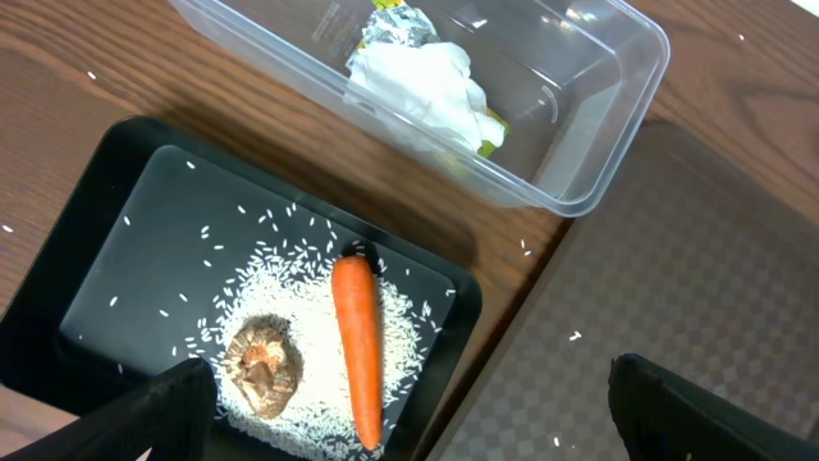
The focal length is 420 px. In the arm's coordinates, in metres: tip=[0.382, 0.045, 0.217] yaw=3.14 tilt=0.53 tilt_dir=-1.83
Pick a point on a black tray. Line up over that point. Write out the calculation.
Black tray: at (106, 258)
Where the gripper would land: (368, 294)
Error right in the image ≈ -0.186 m
Error up in the image ≈ 0.023 m
Image right, in the arm's axes = (cos(yaw), sin(yaw)) = (cos(3.14), sin(3.14)) = (-1.000, 0.002)
Image up, in the arm's axes = (-sin(yaw), cos(yaw)) = (-0.002, -1.000)
Move = error right · image right + error up · image up = -0.186 · (-1.000, 0.002) + 0.023 · (-0.002, -1.000) = (0.186, -0.023) m
Goal = tip + move = (0.382, 0.045) + (0.186, -0.023) = (0.568, 0.022) m
Length of the move = √(0.186² + (-0.023)²) = 0.187 m
Lined up before the move (within 0.02 m)? 0.187 ≥ 0.02, so no
